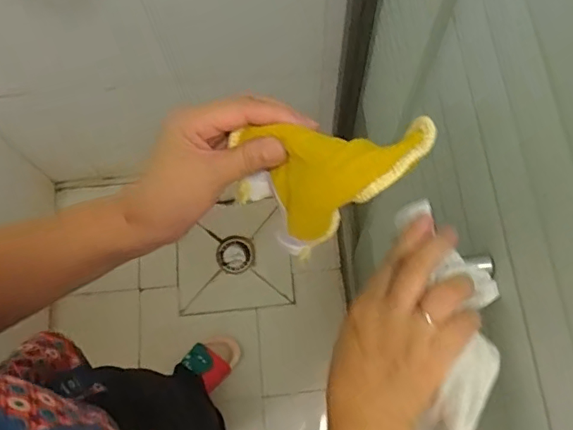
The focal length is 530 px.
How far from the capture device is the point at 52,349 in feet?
1.609

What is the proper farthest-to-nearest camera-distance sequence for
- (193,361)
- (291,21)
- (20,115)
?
(193,361) → (20,115) → (291,21)

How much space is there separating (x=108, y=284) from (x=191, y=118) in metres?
1.112

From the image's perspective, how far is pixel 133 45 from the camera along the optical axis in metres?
0.972

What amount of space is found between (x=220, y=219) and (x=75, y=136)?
401 millimetres

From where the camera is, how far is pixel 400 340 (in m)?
0.353

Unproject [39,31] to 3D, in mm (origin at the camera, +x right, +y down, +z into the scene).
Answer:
(-429, -319, 934)

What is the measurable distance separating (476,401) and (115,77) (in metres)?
0.924

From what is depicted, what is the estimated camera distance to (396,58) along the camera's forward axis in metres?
0.771

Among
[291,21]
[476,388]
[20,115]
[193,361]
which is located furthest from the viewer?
[193,361]

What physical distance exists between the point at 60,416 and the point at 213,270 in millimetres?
1108

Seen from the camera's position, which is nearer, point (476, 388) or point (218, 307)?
point (476, 388)

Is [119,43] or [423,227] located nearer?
[423,227]

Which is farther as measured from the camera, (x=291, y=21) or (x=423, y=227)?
(x=291, y=21)

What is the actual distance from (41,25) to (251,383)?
34.50 inches

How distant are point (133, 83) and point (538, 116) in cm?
90.0

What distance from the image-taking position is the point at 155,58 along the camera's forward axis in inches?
38.93

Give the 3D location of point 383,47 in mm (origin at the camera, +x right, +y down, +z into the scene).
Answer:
(149, -256, 797)

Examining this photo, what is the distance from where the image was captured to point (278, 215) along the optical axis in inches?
53.36

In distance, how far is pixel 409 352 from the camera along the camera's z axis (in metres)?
0.349

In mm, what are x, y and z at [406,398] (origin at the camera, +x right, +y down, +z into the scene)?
(79, 121, 343)

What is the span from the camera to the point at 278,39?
0.940 metres

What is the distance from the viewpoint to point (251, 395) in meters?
1.258
